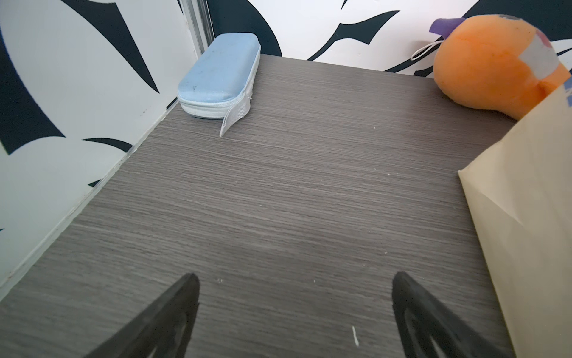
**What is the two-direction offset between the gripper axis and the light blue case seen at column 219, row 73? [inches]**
3.6 in to the left and 3.1 in up

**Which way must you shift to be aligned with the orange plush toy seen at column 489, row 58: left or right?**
right

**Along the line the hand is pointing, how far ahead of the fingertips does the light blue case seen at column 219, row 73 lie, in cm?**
about 22.0 cm

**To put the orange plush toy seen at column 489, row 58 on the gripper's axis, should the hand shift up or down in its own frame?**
up

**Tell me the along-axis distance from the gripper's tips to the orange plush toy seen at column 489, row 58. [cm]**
about 20.2 cm

